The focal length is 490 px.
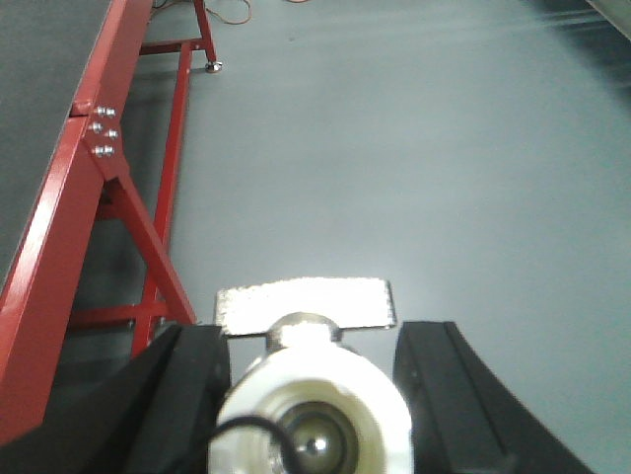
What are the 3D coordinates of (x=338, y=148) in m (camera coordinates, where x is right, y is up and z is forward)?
(0.126, 0.244, 1.780)

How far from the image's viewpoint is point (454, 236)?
149.1 cm

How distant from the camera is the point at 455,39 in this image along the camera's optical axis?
7.245ft

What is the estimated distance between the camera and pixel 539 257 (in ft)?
4.688

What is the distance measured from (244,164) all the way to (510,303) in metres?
0.981

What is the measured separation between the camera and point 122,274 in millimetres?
1465

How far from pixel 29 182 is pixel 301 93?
1502mm

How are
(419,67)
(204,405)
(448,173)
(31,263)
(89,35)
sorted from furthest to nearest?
(419,67) → (448,173) → (89,35) → (31,263) → (204,405)

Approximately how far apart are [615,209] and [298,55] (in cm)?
139.1

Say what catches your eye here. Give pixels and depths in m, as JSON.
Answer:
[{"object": "valve", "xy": [314, 411], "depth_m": 0.107}]

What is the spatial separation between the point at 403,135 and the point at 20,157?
1.393 m

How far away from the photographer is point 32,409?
0.526 meters

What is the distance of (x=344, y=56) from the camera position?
217.2 cm

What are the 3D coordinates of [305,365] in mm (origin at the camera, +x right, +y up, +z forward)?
(0, -33, 107)

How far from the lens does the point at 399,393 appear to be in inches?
4.39

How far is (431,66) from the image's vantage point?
2.078 m

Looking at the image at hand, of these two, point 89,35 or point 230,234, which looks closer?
point 89,35

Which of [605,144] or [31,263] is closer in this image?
[31,263]
